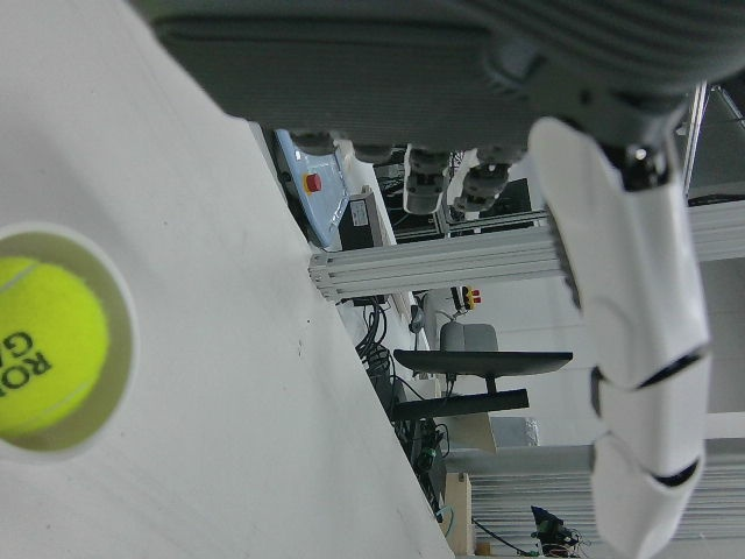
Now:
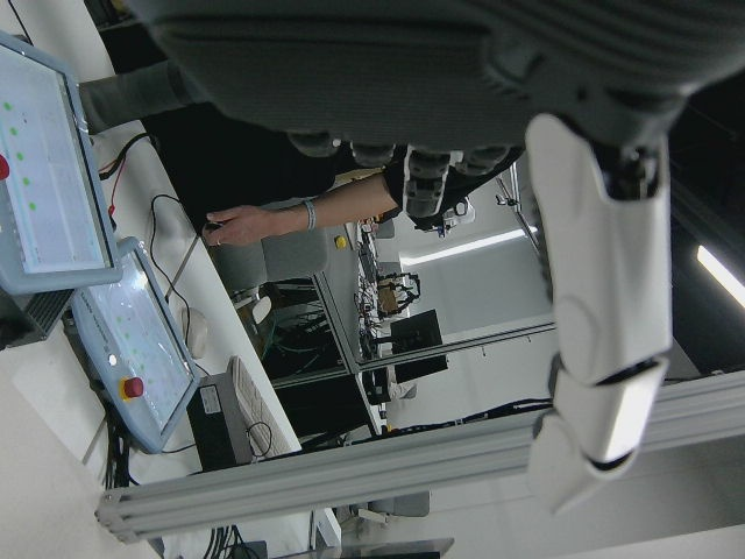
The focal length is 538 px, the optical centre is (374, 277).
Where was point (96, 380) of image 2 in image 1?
[284, 172]
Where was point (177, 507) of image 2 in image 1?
[377, 270]
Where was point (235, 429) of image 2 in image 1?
[378, 243]
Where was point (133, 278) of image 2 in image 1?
hidden
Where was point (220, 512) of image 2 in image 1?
[414, 276]
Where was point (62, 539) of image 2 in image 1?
[291, 282]
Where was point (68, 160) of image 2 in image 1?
out of view
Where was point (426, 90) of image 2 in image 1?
on the gripper
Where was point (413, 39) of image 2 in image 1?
on the gripper
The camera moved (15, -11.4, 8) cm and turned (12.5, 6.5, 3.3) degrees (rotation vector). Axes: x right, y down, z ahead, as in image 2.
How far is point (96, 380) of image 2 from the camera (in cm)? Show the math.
In image 1: (284, 172)
Lens distortion: small
Corrected for the turn = (284, 172) rotated by (-12.5, -6.5, -3.3) degrees = (219, 297)
Disparity in x = 219 − 96 = 123 px
Pixels from centre = 219 − 374 = -155 px
Depth = (focal length × move right − pixels from centre × move ahead) ÷ disparity = (538 × 15 − (-155) × 8) ÷ 123 = (8070 − (-1240)) ÷ 123 = 9310 ÷ 123 = 75.7 cm
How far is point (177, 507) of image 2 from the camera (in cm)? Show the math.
In image 1: (377, 270)
Lens distortion: small
Corrected for the turn = (377, 270) rotated by (-12.5, -6.5, -3.3) degrees = (318, 391)
Disparity in x = 318 − 177 = 141 px
Pixels from centre = 318 − 374 = -56 px
Depth = (focal length × move right − pixels from centre × move ahead) ÷ disparity = (538 × 15 − (-56) × 8) ÷ 141 = (8070 − (-448)) ÷ 141 = 8518 ÷ 141 = 60.4 cm
